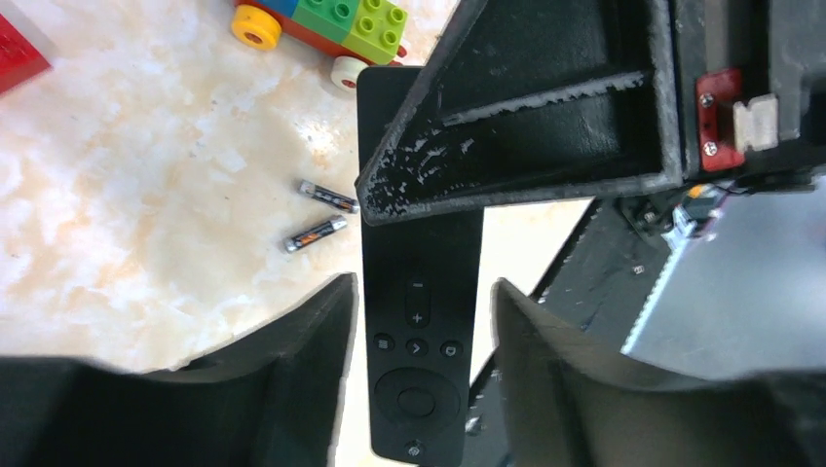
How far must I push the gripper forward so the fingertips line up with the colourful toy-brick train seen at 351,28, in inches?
6.8 inches
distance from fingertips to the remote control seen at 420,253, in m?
0.018 meters
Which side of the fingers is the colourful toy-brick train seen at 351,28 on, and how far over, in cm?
4.1 centimeters left
